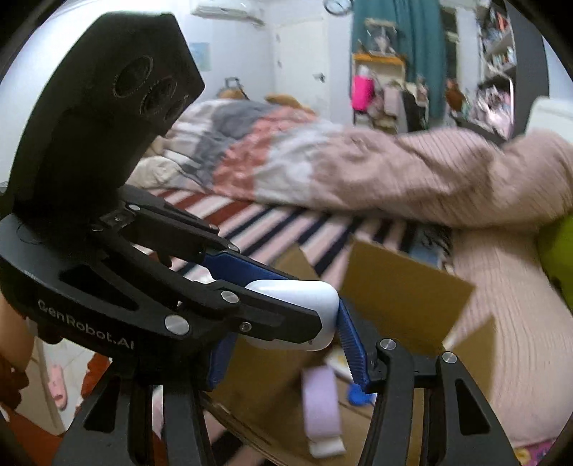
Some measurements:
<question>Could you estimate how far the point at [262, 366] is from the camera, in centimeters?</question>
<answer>Around 17 cm</answer>
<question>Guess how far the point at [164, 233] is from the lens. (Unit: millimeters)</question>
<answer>Around 102 mm</answer>
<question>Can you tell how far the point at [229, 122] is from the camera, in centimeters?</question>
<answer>Around 68 cm</answer>
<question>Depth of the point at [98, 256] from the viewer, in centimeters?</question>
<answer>Around 6 cm</answer>
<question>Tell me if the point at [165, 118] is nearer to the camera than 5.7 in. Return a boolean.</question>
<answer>True</answer>
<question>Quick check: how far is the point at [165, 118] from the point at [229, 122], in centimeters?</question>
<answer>Around 74 cm</answer>
